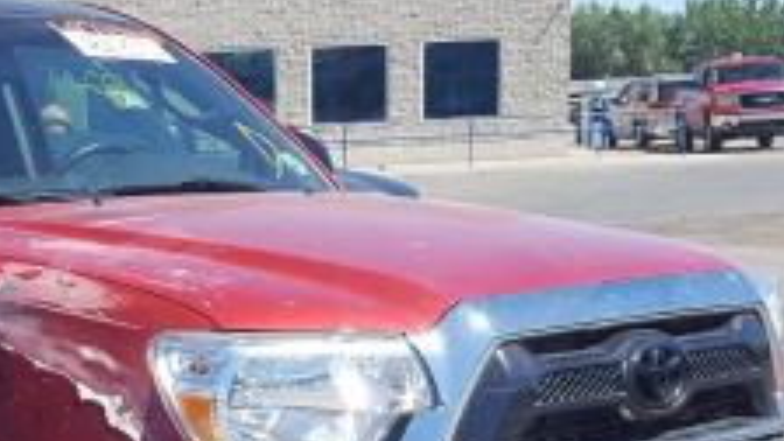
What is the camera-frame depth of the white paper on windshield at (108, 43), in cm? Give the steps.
Opposite edges: (57, 29), (174, 61)
True span across the view ~ 32.3 cm
Span in the image = sqrt((174 - 57)**2 + (61 - 29)**2) = 121 px
Focal length ~ 2280 px
Distance from the camera = focal length * true span / span in the image = 2280 * 32.3 / 121 = 608.6 cm
